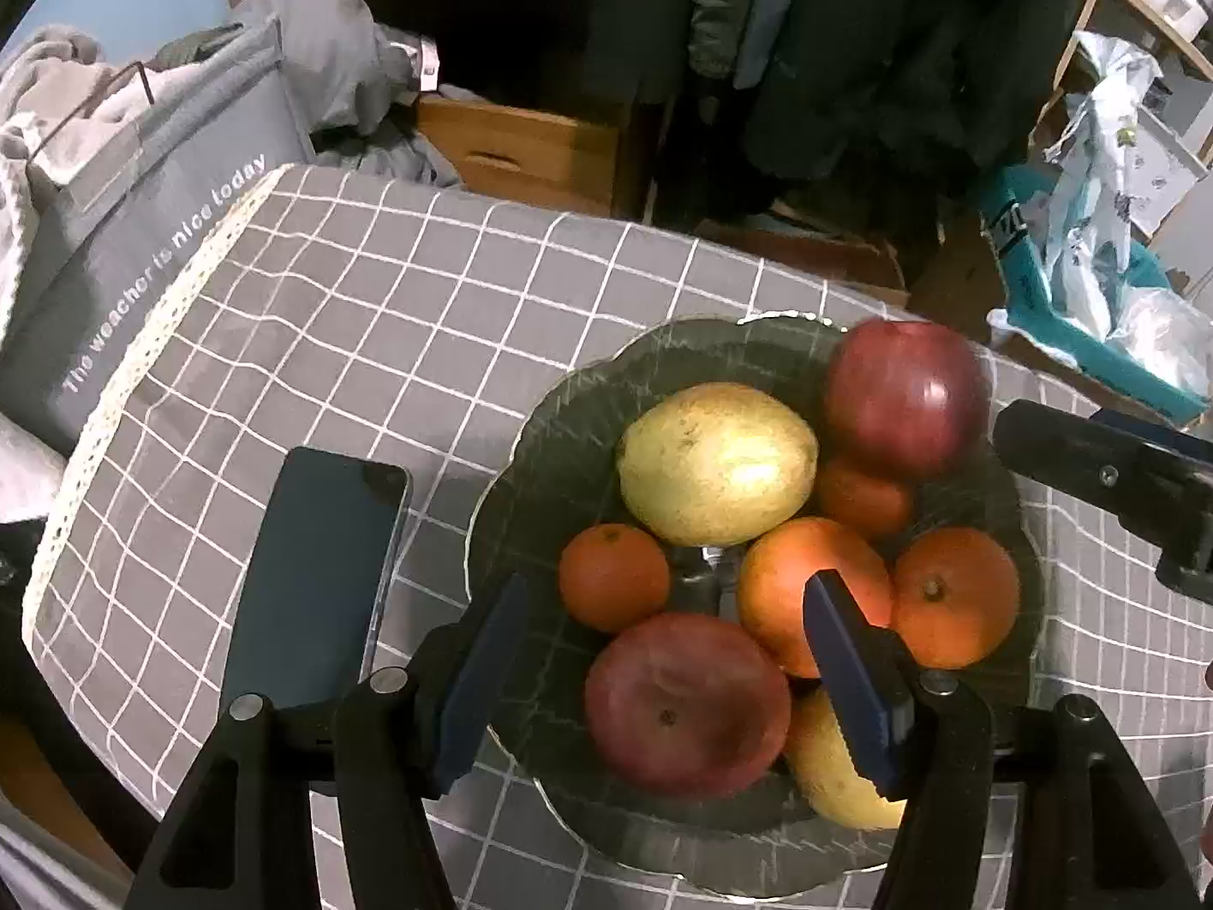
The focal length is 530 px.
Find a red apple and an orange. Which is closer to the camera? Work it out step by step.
Red apple: at (686, 702), depth ≈ 15.3 cm
Orange: at (614, 571), depth ≈ 19.3 cm
Depths: 15.3 < 19.3
Closer: red apple
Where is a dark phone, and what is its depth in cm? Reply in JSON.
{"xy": [314, 586], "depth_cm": 19.4}
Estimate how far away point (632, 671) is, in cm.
16.2
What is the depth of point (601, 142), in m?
0.603
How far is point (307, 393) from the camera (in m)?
0.238
